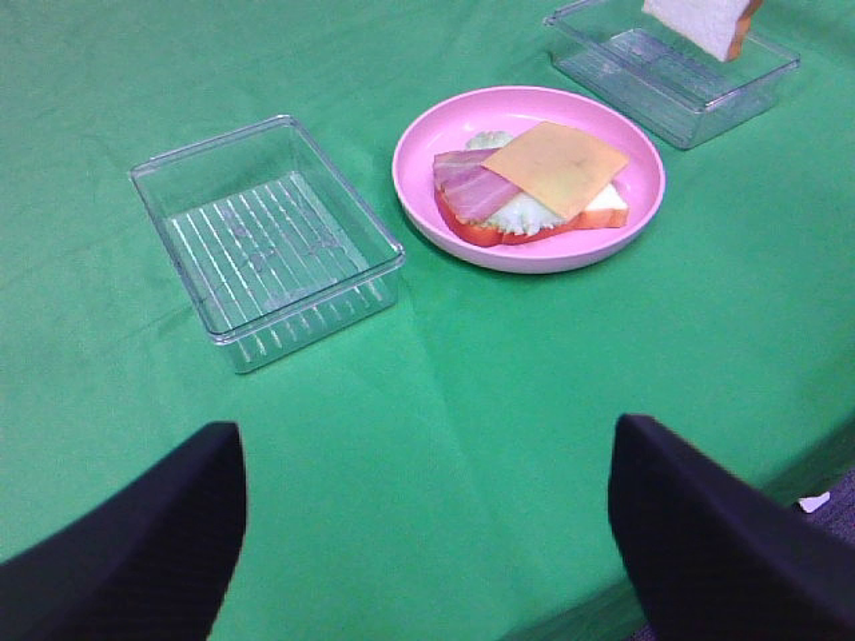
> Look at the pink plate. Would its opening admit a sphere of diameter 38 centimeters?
No.
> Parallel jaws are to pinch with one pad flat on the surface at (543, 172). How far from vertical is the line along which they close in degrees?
4 degrees.
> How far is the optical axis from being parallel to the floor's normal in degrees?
38 degrees.
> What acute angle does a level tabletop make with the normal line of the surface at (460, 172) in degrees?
89 degrees.
